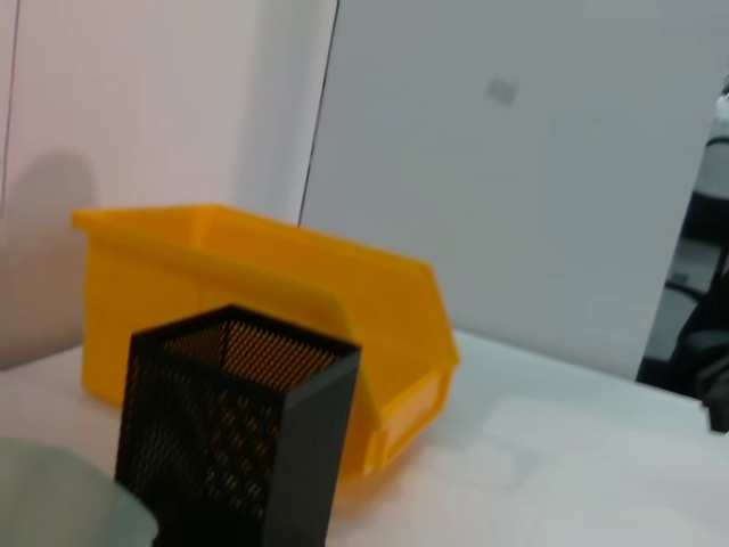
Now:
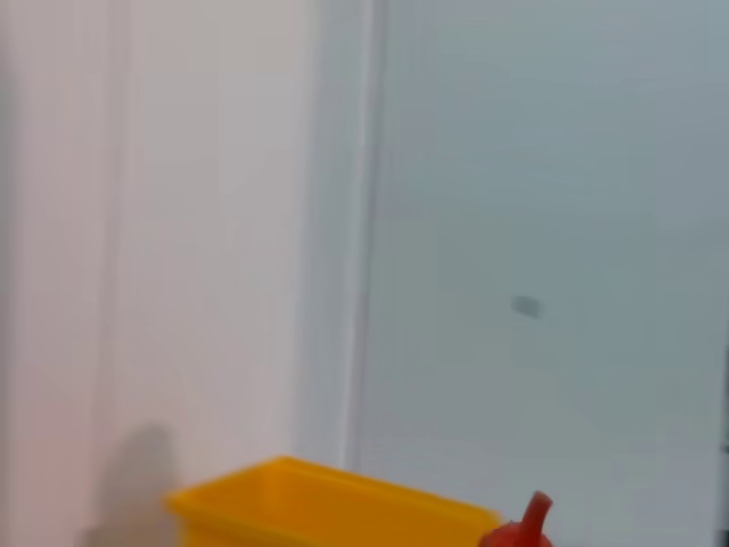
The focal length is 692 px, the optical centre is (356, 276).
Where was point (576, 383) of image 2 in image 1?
[538, 178]
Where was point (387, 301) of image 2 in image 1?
[351, 73]
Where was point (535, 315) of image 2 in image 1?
[508, 101]
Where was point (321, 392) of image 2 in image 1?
[270, 165]
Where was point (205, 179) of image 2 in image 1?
out of view
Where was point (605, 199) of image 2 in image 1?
out of view
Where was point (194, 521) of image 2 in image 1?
[104, 237]
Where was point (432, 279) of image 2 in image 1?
[402, 52]
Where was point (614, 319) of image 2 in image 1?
[590, 112]
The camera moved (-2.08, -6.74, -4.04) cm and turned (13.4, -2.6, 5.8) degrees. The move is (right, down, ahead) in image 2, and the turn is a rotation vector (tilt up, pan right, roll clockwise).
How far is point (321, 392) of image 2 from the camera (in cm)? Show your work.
Match in image 1: (270, 165)
Lens distortion: small
Without the rotation = (270, 165) rotated by (-13.4, 2.6, -5.8) degrees = (300, 335)
Parallax in y = 335 − 392 = -57 px
Pixels from centre = 335 − 276 = 59 px
Depth = (focal length × move down − pixels from centre × move ahead) / parallax = (692 × (-6.74) − 59 × (-4.04)) / (-57) = (-4664.08 − (-238.36)) / (-57) = -4425.72 / (-57) = 77.6 cm
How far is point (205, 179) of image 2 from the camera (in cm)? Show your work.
Match in image 1: out of view, so can't triangulate
Depth ≈ 57.8 cm
